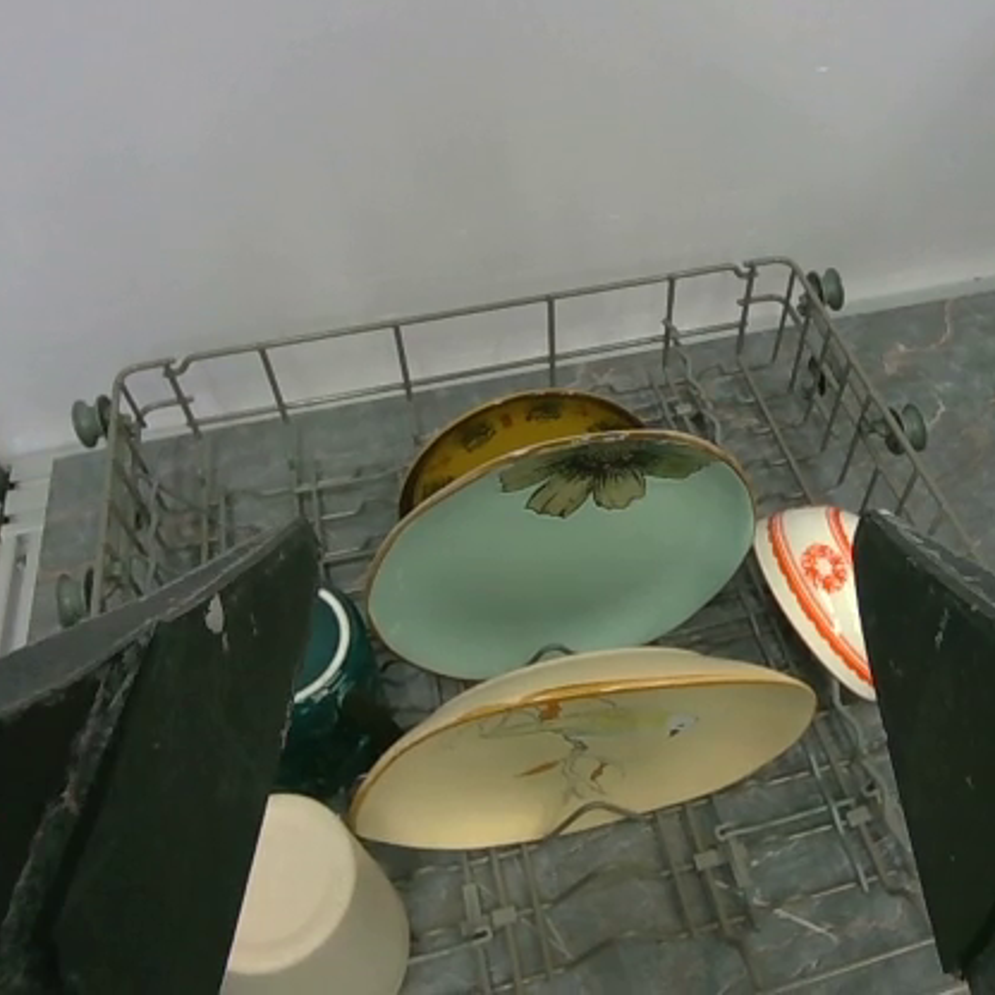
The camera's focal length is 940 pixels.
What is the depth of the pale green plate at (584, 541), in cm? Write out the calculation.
Real size: about 19.1 cm
Edge pixels: (368, 592), (752, 508)
Size in pixels = sqrt((752 - 368)^2 + (592 - 508)^2) = 393 px
Depth = focal length * real size / size in pixels = 940 * 19.1 / 393 = 45.7 cm
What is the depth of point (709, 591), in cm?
51.8
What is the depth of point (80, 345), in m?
0.616
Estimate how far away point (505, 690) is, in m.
0.329
